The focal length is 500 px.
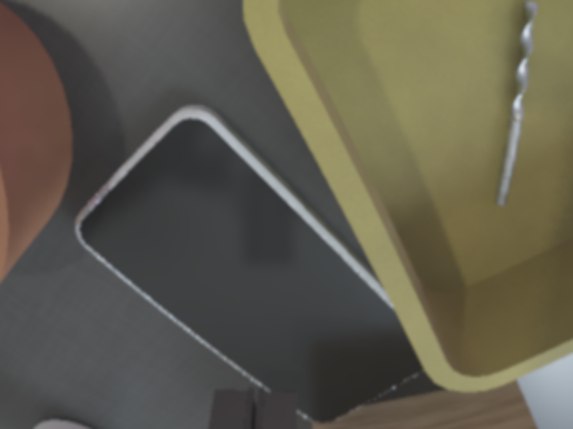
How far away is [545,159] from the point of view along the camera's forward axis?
0.160 meters

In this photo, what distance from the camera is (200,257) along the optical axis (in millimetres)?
174

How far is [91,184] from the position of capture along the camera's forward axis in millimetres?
170

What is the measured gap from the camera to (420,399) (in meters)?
0.217

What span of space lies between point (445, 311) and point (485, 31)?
10.0cm

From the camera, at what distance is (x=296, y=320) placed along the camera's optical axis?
0.187m

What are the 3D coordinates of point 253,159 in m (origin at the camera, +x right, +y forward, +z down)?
(-0.010, 0.158, -0.017)

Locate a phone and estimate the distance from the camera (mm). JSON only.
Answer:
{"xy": [248, 269], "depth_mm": 176}

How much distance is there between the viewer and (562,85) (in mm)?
147

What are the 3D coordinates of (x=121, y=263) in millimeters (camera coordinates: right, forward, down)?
(-60, 175, 18)

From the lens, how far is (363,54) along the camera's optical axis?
0.477 ft

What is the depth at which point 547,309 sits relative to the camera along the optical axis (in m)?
0.155
